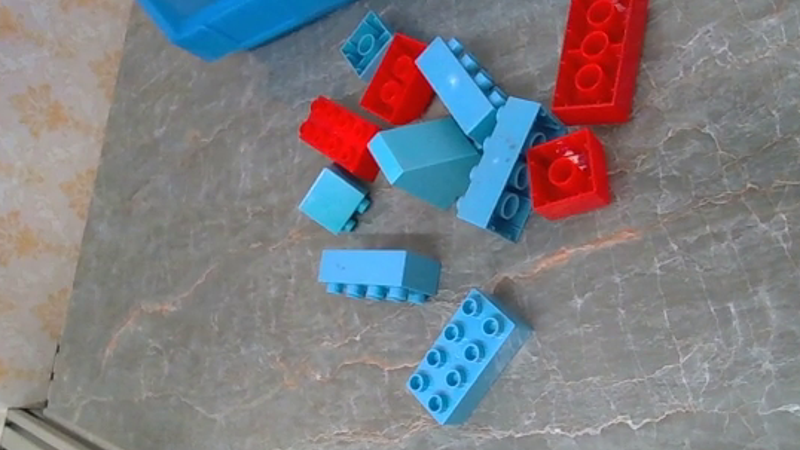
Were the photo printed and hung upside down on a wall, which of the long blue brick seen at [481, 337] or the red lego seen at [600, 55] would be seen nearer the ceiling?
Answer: the long blue brick
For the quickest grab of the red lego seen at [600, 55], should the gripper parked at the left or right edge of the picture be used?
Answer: right
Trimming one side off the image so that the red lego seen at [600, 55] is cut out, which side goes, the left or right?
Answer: right
